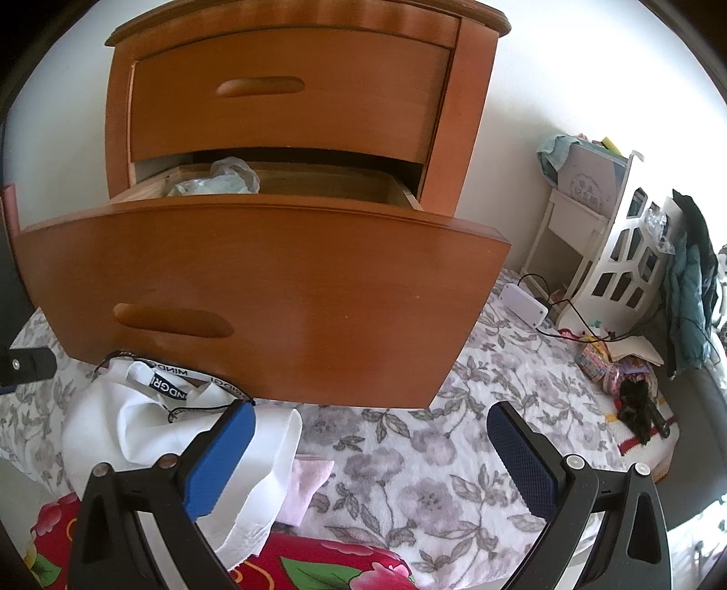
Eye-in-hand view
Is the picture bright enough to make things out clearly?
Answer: Yes, bright and fairly clear
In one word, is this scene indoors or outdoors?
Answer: Indoors
depth check: the black lettered waistband near <168, 386> vs the floral sheet near <431, 454>, which is farther
Answer: The floral sheet.
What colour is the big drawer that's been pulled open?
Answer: The open drawer is an orange-brown colour.
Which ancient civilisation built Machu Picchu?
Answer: Machu Picchu was built by the Inca.
